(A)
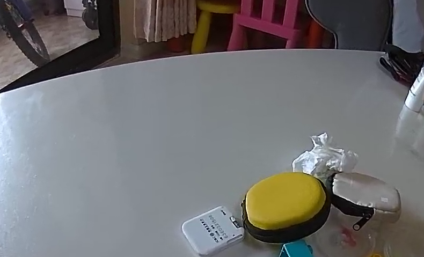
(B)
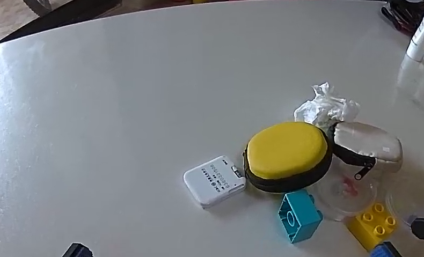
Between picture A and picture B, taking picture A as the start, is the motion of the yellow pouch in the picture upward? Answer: yes
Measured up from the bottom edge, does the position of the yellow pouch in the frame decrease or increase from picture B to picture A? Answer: decrease
